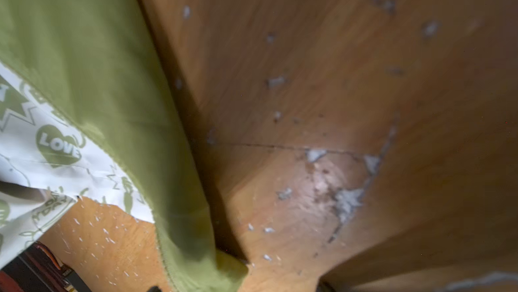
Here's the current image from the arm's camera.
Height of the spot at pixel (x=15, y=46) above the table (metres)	0.017
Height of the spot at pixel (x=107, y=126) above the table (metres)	0.016
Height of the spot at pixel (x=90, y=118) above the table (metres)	0.017
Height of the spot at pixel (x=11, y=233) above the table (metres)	0.049
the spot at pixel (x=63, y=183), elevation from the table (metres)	0.016
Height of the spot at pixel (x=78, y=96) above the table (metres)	0.016
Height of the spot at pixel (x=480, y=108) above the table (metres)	0.000
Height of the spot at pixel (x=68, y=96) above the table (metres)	0.016
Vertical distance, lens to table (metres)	0.062
